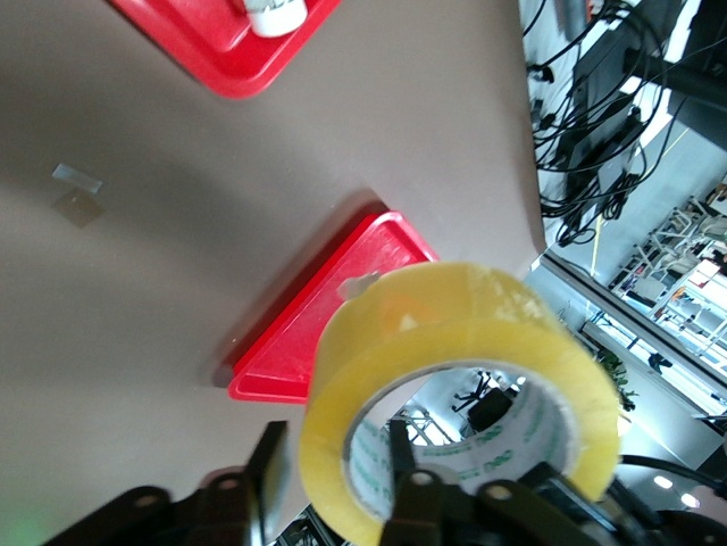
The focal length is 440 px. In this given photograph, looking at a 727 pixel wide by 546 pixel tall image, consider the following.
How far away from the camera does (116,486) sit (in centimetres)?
59.7

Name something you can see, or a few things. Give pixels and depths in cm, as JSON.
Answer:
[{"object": "tray", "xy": [307, 341], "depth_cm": 65.8}, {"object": "tape", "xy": [454, 330], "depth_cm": 15.8}]

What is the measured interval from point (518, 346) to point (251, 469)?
0.100 meters

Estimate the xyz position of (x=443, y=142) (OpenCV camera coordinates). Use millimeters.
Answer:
(104, -184, 600)

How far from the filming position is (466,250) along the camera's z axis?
84.9 centimetres

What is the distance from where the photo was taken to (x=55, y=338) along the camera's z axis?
413 millimetres

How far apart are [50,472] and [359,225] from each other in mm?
475

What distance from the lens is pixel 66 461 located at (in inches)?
20.43

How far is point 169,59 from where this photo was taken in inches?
12.90

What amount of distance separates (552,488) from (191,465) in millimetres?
674

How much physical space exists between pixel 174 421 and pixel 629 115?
37.92 inches

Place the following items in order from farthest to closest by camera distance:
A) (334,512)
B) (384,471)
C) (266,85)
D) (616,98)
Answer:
(616,98) > (266,85) > (384,471) > (334,512)

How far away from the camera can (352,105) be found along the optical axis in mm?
467

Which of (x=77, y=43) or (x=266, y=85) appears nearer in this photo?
(x=77, y=43)

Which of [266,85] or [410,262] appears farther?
[410,262]

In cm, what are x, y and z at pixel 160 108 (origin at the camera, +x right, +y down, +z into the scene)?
(-16.3, -13.3, 34.5)

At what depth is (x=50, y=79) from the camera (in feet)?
0.955

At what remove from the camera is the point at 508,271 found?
1075 mm
